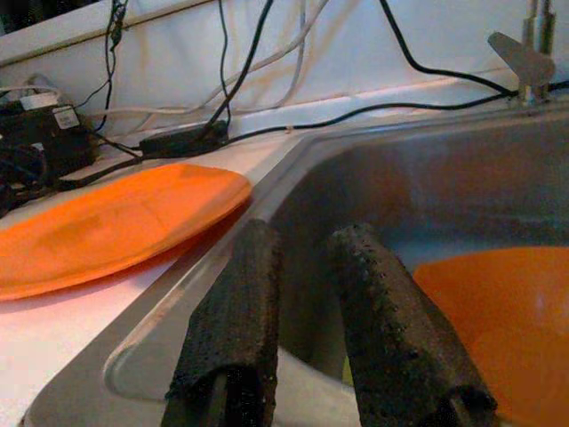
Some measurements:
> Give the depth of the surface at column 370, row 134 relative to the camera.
0.425 m
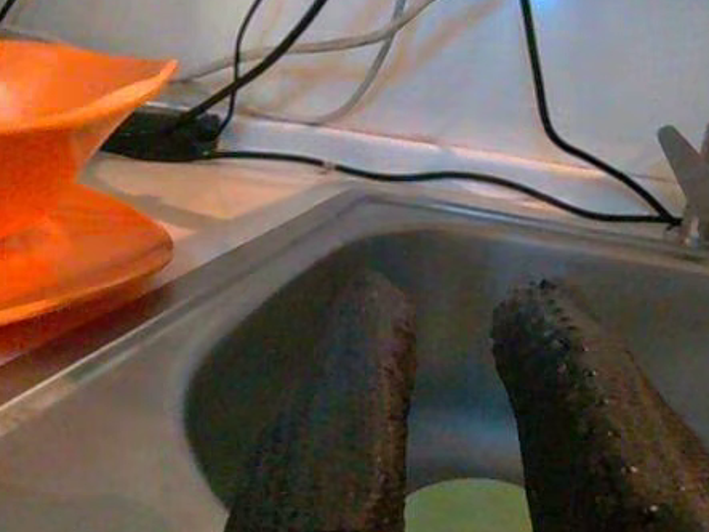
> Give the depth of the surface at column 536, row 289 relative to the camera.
0.093 m
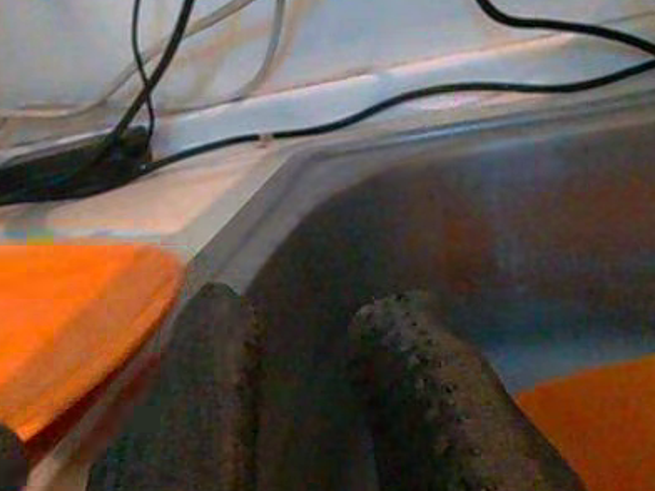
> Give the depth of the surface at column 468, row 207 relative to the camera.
0.423 m
